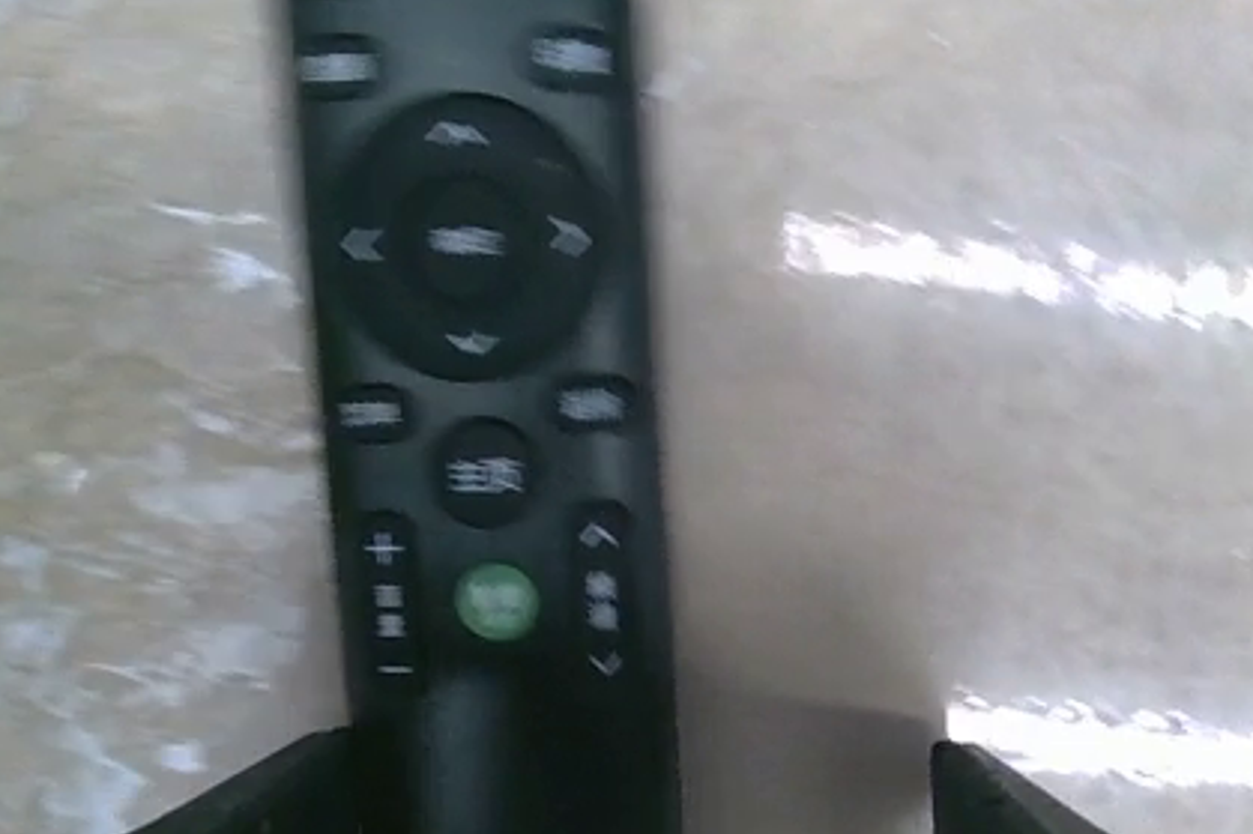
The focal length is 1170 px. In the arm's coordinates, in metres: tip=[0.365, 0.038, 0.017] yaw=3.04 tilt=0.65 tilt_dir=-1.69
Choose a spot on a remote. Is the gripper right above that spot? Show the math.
Remote: pixel (459, 13)
Going straight down, the gripper lands at: (642, 760)
Error right in the image ≈ -0.018 m
Error up in the image ≈ 0.086 m
Image right, in the arm's axes = (cos(yaw), sin(yaw)) = (cos(3.04), sin(3.04)) = (-0.995, 0.101)
Image up, in the arm's axes = (-sin(yaw), cos(yaw)) = (-0.101, -0.995)
Move = error right · image right + error up · image up = -0.018 · (-0.995, 0.101) + 0.086 · (-0.101, -0.995) = (0.009, -0.087) m
Goal = tip + move = (0.365, 0.038) + (0.009, -0.087) = (0.374, -0.049) m
Distance to move = √(0.009² + (-0.087)²) = 0.087 m
Lined up (within 0.02 m)? 0.087 ≥ 0.02, so no
